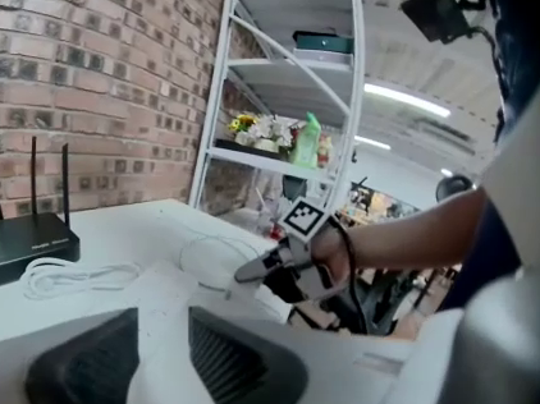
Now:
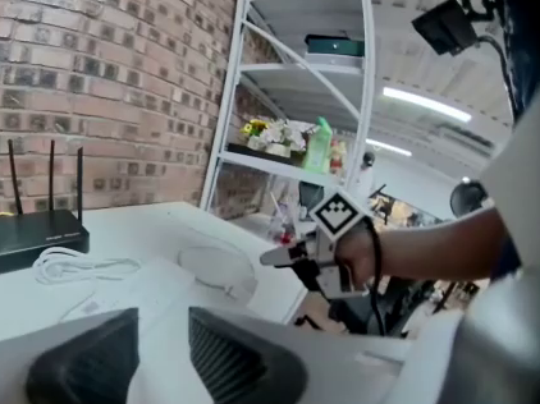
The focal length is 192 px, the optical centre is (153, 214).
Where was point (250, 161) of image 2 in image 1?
[238, 157]
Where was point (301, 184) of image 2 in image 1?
[285, 179]
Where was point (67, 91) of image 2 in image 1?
[49, 83]
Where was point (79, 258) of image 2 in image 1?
[71, 269]
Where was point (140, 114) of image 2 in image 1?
[127, 108]
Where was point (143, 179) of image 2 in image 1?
[131, 177]
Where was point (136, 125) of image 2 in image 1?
[123, 120]
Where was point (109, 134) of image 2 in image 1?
[94, 130]
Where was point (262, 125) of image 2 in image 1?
[250, 121]
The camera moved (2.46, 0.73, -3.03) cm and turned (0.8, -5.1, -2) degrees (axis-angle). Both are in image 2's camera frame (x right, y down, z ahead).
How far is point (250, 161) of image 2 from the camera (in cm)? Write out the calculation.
Match in image 1: (238, 157)
Lens distortion: too large to triangulate
Estimated depth ≈ 73.1 cm
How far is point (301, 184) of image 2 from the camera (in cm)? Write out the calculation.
Match in image 1: (285, 179)
Lens distortion: too large to triangulate
Estimated depth ≈ 168.3 cm
